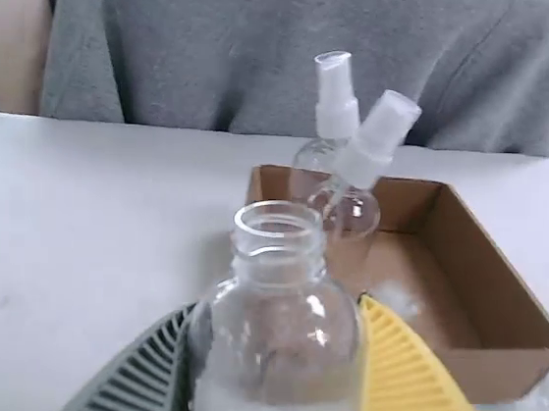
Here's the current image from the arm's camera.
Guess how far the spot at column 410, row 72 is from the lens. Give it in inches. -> About 15.9 in
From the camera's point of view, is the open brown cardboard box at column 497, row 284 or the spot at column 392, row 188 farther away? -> The spot at column 392, row 188
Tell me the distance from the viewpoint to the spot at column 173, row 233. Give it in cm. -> About 31.0 cm
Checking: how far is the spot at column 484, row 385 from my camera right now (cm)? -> About 23.0 cm
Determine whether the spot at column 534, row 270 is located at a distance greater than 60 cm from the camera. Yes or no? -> No
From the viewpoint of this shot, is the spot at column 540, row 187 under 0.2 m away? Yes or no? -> No
